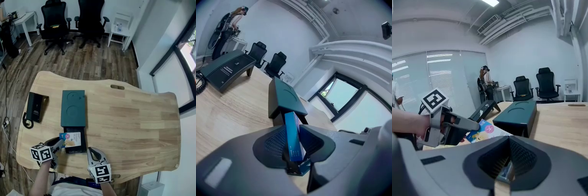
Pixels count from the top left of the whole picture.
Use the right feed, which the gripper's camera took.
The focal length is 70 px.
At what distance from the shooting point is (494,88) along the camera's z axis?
2.601 metres

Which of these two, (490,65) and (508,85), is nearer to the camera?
(508,85)

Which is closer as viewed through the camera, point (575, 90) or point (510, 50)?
point (575, 90)

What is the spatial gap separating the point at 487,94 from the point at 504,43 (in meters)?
2.124

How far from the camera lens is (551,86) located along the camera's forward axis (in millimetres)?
1583

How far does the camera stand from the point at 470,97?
9.039ft

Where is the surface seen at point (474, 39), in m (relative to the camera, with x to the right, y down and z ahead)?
(-0.764, -2.404, 2.670)

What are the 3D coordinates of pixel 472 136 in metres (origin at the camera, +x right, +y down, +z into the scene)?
(-0.059, 0.120, 0.219)

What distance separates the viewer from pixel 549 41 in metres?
1.332

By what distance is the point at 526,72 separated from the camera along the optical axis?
2.166 m

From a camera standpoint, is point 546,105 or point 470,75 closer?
point 546,105

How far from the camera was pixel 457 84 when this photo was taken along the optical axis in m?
2.446

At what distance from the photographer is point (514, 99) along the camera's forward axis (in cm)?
199.9

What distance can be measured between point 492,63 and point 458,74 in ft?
4.953

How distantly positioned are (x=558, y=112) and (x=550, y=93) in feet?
5.644

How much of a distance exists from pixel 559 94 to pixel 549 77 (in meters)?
0.625

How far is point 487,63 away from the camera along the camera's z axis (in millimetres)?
3157

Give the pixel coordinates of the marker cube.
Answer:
(434, 99)
